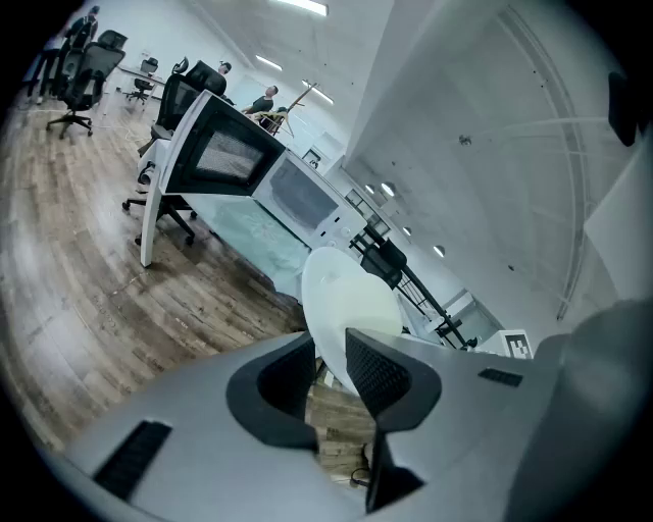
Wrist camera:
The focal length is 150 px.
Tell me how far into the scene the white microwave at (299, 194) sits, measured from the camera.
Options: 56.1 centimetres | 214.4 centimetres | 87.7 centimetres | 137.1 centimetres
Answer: 56.1 centimetres
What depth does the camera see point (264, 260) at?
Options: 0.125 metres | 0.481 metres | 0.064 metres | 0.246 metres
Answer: 0.481 metres
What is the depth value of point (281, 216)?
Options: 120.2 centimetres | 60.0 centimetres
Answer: 60.0 centimetres
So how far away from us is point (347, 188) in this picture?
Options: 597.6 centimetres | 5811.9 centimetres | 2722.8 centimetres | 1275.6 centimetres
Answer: 597.6 centimetres
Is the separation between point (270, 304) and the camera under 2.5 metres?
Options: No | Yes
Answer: Yes
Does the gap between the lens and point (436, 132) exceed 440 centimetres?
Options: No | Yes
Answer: No
